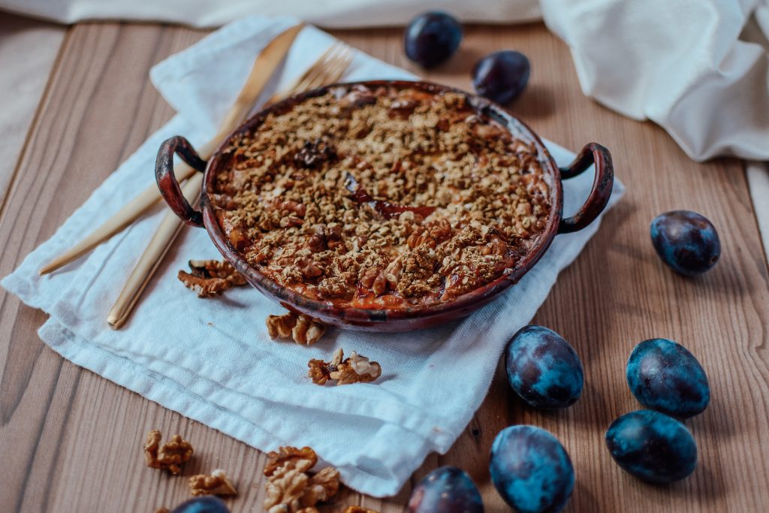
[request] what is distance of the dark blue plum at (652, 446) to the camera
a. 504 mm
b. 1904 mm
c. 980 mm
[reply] a
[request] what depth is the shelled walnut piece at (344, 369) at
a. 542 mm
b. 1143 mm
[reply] a
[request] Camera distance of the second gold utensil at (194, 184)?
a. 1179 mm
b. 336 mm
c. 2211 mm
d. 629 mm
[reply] d
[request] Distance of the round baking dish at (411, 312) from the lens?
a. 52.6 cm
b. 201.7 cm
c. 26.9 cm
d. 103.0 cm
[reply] a
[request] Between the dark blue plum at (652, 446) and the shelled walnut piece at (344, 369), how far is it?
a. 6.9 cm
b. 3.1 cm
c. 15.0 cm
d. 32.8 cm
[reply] c
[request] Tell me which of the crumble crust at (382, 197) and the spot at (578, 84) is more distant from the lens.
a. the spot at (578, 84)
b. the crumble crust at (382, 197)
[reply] a
